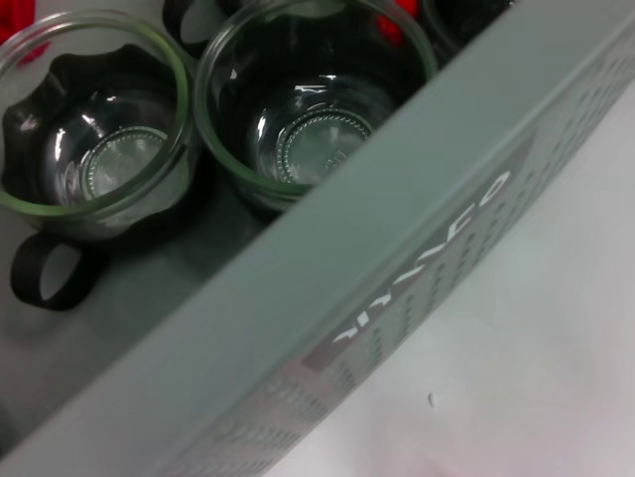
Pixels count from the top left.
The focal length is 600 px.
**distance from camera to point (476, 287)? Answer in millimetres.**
210 mm.

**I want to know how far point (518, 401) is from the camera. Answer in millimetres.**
198 mm.

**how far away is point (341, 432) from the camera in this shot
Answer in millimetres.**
201 mm.

